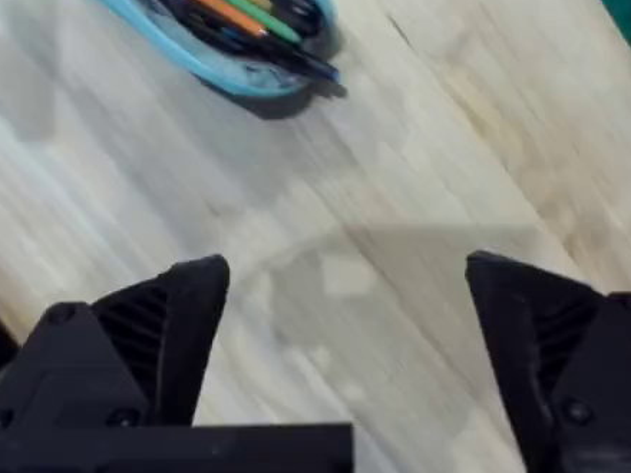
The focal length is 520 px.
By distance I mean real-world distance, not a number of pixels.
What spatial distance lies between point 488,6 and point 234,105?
22.0 cm

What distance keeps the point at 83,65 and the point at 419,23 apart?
0.894ft

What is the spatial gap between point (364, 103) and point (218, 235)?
161mm

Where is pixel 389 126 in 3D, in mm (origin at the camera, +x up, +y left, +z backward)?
(90, -60, -425)

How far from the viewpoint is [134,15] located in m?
0.375

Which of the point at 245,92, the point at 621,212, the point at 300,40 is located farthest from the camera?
the point at 621,212

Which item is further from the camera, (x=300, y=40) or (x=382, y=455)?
(x=382, y=455)

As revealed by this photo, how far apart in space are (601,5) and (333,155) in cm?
24.9

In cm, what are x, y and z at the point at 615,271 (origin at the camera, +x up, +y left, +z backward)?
(-2.9, -25.0, -42.3)

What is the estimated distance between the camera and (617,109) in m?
0.415

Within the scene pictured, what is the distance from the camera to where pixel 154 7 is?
1.233 ft

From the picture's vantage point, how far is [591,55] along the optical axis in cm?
41.3

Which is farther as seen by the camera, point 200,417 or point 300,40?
point 200,417

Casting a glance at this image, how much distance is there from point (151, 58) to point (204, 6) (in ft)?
0.240

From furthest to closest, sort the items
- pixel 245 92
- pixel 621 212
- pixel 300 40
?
1. pixel 621 212
2. pixel 300 40
3. pixel 245 92

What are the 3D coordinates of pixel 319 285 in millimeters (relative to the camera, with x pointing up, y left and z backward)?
(-41, -3, -437)

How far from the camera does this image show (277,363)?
0.442m

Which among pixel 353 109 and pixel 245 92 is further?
pixel 353 109

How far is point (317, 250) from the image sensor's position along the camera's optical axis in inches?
17.11

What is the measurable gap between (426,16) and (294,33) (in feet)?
0.365

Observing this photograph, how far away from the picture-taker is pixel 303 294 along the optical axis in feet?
1.436

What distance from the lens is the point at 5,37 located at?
17.07 inches

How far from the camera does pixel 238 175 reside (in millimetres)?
434
